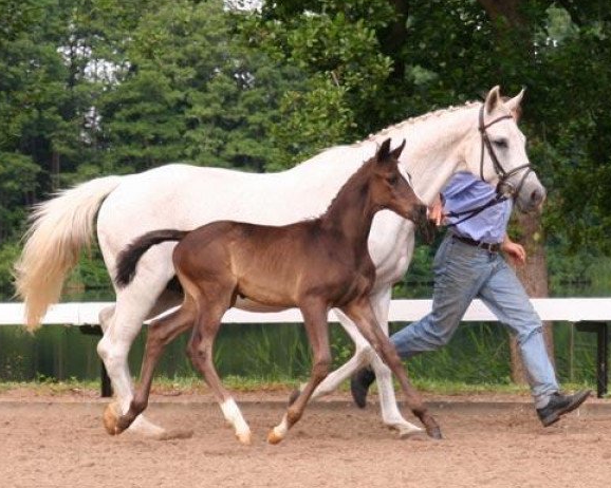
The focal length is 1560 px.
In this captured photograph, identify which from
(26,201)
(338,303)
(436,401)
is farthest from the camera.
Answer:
(26,201)

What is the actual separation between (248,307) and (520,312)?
1.69 m

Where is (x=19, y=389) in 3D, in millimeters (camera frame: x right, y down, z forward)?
(-2270, 1154, 12409)

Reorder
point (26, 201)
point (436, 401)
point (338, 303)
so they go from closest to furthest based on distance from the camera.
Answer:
point (338, 303), point (436, 401), point (26, 201)

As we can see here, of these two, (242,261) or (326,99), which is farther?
(326,99)

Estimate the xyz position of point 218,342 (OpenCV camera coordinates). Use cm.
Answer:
(-123, 139, 2200)

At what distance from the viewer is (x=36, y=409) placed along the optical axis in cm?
1128

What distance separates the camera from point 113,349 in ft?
32.6

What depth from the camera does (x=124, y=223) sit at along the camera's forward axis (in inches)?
396

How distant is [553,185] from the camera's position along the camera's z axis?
13850 millimetres

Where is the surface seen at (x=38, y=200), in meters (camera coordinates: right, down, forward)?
(-11.46, -1.88, 67.13)

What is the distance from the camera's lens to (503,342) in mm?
14679

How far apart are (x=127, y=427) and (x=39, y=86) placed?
23.9ft

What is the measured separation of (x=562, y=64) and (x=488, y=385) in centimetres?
267

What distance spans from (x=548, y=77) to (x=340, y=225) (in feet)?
14.2

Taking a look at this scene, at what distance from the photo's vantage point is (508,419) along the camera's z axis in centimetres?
1037

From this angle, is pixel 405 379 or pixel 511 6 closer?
pixel 405 379

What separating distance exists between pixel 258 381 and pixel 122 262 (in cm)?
332

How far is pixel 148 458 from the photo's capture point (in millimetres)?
8439

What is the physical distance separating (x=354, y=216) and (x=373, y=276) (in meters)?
0.37

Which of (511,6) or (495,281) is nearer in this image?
(495,281)

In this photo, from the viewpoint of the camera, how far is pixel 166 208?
9977 millimetres

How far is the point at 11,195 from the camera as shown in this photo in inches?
2481
